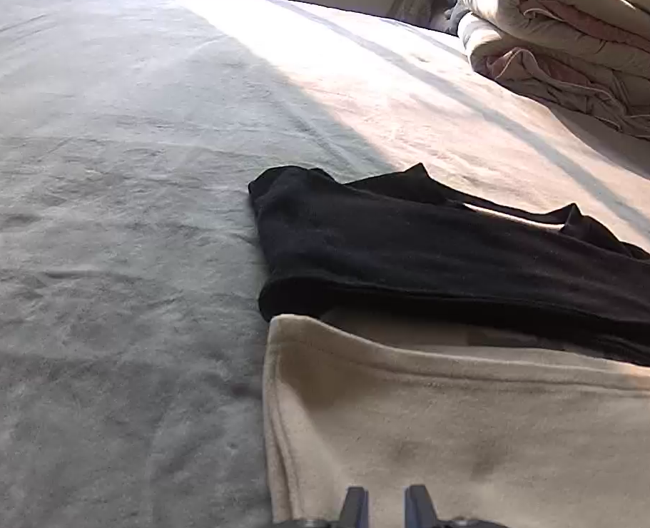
the surface at (637, 476) observed depth (centimetres)	21.2
viewer distance to the surface at (646, 351) (centimetres)	29.8
the surface at (591, 272) depth value (centimetres)	36.7
closer to camera (the surface at (100, 193) vs the surface at (321, 494))	surface at (321, 494)
sensor-to-surface at (449, 206) distance (centimetres)	38.9
Euclidean the surface at (321, 494)–the surface at (637, 476) (centimetres)	16.2
